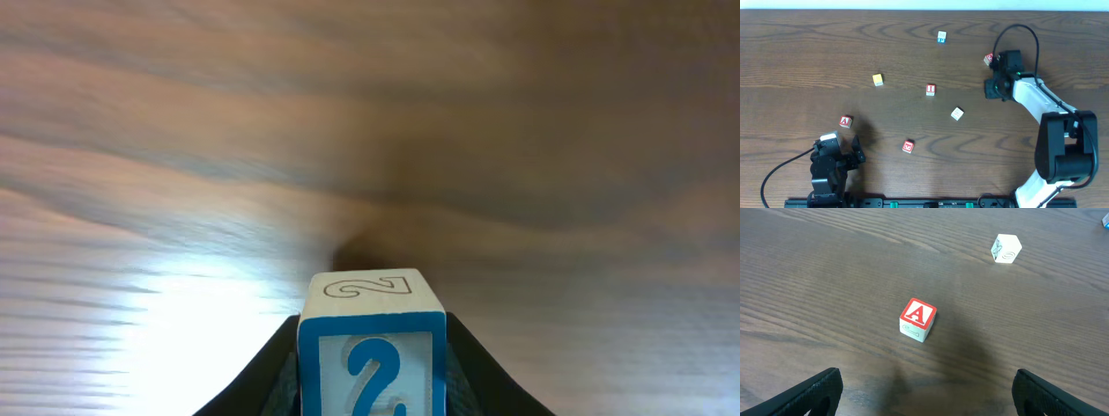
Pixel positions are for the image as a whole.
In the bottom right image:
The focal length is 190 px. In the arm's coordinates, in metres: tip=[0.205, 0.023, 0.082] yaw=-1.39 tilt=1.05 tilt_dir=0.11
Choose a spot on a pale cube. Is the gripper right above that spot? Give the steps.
Pale cube: pixel (1006, 248)
Spot straight below the gripper: (913, 404)
Offset right in the image ~ 0.125 m
Offset up in the image ~ 0.203 m
Image right, in the arm's axes = (cos(yaw), sin(yaw)) = (cos(-1.39), sin(-1.39)) = (0.180, -0.984)
Image up, in the arm's axes = (-sin(yaw), cos(yaw)) = (0.984, 0.180)
Move = offset right * image right + offset up * image up = 0.125 * (0.180, -0.984) + 0.203 * (0.984, 0.180) = (0.222, -0.086) m
Target = tip + move = (0.205, 0.023) + (0.222, -0.086) = (0.427, -0.063) m
Length of the move = sqrt(0.222**2 + (-0.086)**2) = 0.238 m
Lined up (within 0.02 m)? 0.238 >= 0.02, so no
